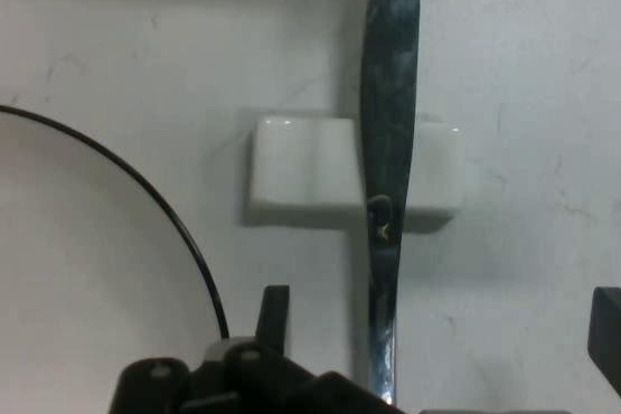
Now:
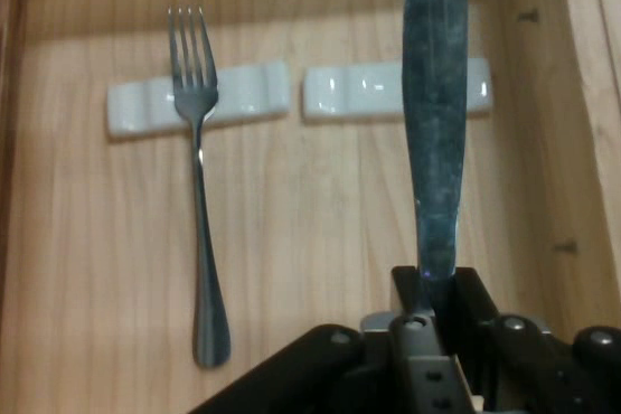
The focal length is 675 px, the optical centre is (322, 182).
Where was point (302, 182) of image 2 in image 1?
out of view
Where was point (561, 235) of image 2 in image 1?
out of view
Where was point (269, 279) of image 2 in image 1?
out of view
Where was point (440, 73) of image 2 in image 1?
moved
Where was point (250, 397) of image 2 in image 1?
on the gripper
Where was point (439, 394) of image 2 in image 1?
on the gripper
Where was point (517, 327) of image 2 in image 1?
on the gripper
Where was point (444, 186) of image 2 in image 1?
moved
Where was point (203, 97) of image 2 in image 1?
out of view
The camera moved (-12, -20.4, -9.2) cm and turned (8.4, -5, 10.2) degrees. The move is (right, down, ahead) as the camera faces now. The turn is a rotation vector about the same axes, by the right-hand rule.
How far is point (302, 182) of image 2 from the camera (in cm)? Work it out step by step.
Match in image 1: out of view, so can't triangulate
Estimated depth ≈ 39.7 cm
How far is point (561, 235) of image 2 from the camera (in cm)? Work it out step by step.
Match in image 1: out of view, so can't triangulate
Estimated depth ≈ 35.9 cm
